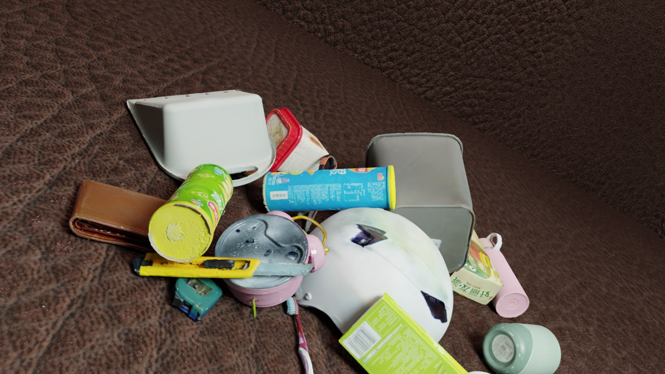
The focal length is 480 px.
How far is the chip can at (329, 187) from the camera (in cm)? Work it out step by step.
Edge pixels: (263, 188), (396, 186)
Actual span across the line of sight ≈ 21.8 cm
Apparent span = √((396 - 263)² + (188 - 186)²) = 133 px
Depth = focal length · actual span / apparent span = 480 · 21.8 / 133 = 78.7 cm
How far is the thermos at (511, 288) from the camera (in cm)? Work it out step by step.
Edge pixels: (482, 237), (517, 316)
Actual span across the line of sight ≈ 18.1 cm
Apparent span = √((517 - 482)² + (316 - 237)²) = 86 px
Depth = focal length · actual span / apparent span = 480 · 18.1 / 86 = 101.0 cm
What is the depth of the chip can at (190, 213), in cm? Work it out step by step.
Edge pixels: (215, 164), (167, 260)
Actual span across the line of sight ≈ 14.2 cm
Apparent span = √((215 - 167)² + (260 - 164)²) = 107 px
Depth = focal length · actual span / apparent span = 480 · 14.2 / 107 = 63.7 cm
